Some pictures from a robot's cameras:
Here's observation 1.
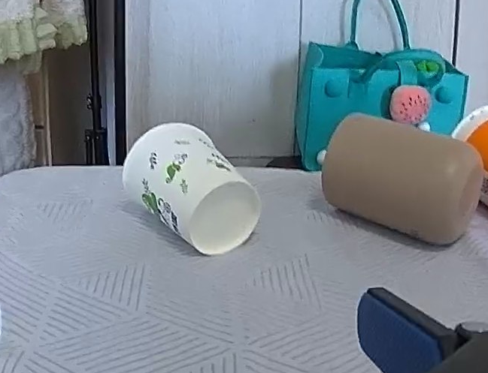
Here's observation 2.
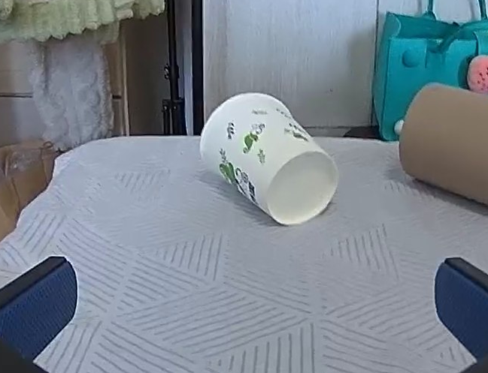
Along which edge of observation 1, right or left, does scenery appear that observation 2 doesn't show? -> right
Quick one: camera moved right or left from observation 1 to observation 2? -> left
